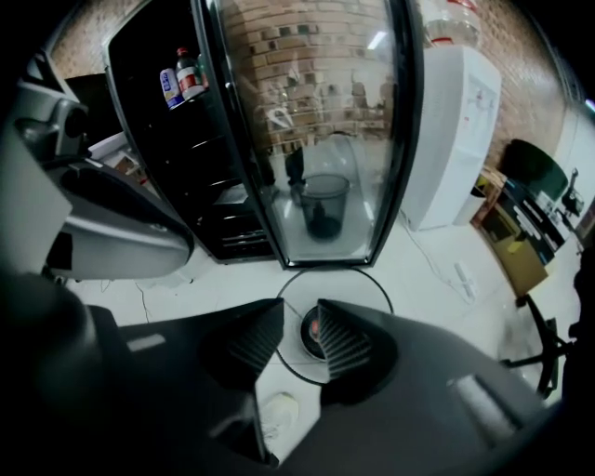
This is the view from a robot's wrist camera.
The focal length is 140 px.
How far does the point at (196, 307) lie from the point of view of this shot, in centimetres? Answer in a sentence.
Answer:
The camera is separated from the point at (196, 307) by 52.4 centimetres.
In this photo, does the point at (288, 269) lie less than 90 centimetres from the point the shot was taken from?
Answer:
yes
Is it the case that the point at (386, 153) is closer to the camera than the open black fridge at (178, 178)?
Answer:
yes
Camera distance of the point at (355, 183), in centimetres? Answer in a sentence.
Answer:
The camera sees the point at (355, 183) at a depth of 31.8 centimetres.
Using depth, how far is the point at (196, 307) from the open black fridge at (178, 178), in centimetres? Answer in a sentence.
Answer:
The actual distance between the point at (196, 307) and the open black fridge at (178, 178) is close to 56.1 centimetres.
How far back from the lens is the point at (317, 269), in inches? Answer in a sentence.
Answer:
The distance from the camera to the point at (317, 269) is 22.3 inches.
